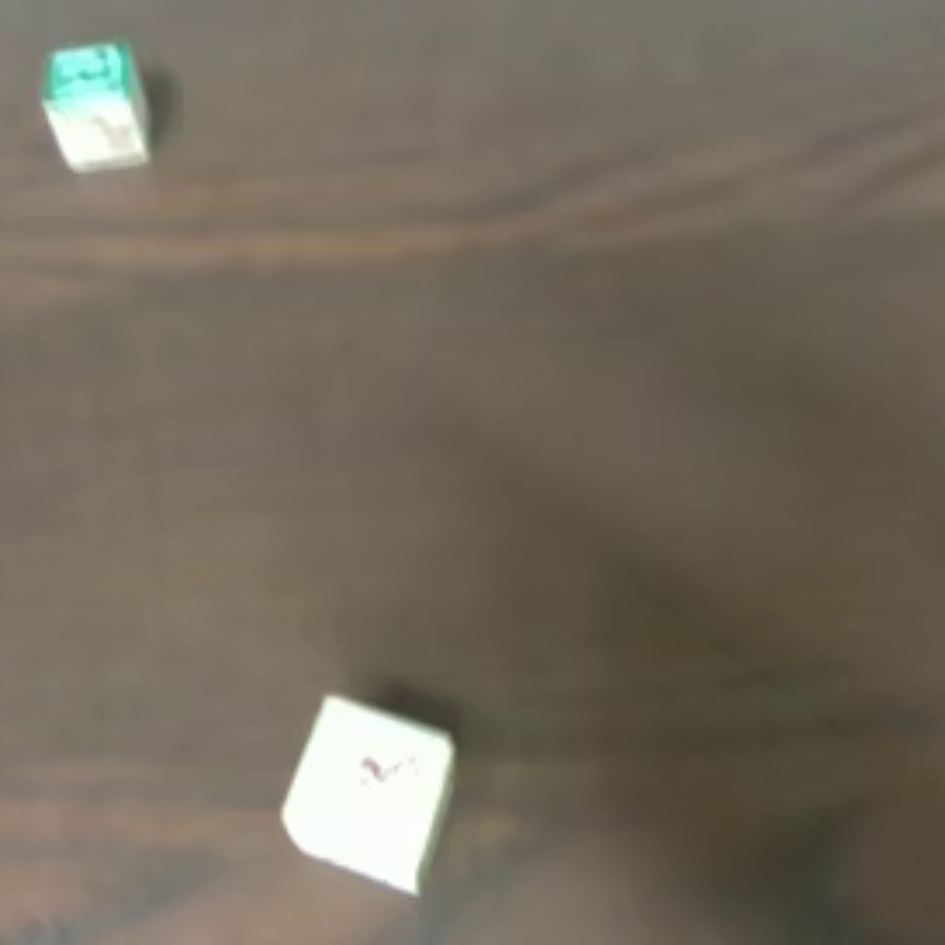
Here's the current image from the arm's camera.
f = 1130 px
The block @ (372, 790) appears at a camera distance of 10 inches.
